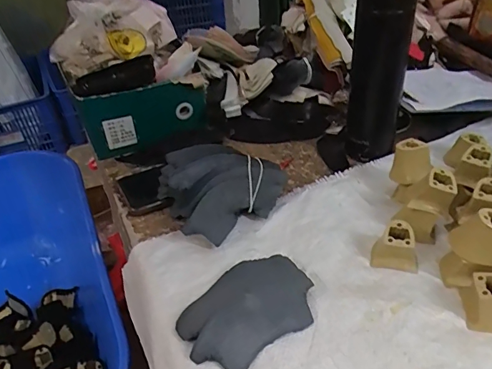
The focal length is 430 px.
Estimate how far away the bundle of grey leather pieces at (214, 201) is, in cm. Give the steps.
Endpoints: (159, 180), (287, 180)
Real size ≈ 14.7 cm
Size in the image = 287 - 159 = 128 px
Distance from the camera = focal length × real size / size in the image = 430 × 14.7 / 128 = 49.4 cm
